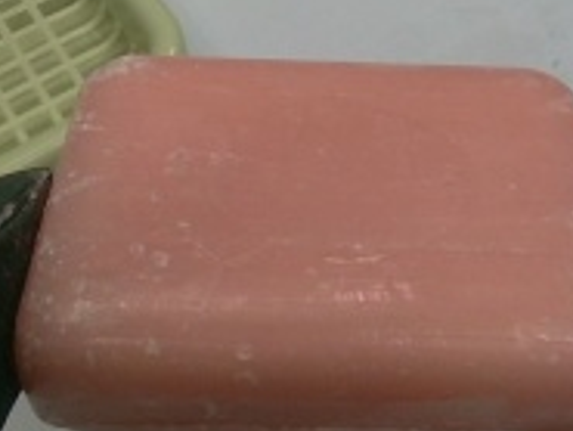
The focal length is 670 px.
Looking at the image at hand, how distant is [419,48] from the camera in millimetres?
198

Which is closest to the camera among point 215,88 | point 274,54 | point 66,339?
point 66,339

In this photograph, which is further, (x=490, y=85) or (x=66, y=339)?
(x=490, y=85)

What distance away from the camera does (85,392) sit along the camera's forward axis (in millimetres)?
74

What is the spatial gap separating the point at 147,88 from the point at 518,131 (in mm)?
51

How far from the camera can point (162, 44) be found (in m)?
0.156

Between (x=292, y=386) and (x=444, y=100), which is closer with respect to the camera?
(x=292, y=386)

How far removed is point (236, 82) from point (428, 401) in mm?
49

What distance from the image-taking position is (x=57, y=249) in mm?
78

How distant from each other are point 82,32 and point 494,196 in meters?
0.132

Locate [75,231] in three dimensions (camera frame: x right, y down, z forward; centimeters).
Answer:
(-2.5, 0.2, 8.0)

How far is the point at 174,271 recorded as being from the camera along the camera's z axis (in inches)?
3.01

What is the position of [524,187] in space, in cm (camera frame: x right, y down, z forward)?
(3.0, -0.4, 8.5)

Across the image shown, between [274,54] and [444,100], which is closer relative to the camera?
[444,100]

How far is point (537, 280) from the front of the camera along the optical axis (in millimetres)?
78

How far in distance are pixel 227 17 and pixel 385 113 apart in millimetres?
124

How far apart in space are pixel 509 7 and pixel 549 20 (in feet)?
0.041

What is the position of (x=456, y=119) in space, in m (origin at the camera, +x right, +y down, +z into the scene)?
(0.023, -0.013, 0.092)

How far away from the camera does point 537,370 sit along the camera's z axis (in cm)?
7.3

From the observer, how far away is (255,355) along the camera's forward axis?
73mm

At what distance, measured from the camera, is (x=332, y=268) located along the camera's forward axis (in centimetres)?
7.7

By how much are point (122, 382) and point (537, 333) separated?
1.77 inches

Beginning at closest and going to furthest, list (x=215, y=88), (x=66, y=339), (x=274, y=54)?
(x=66, y=339)
(x=215, y=88)
(x=274, y=54)
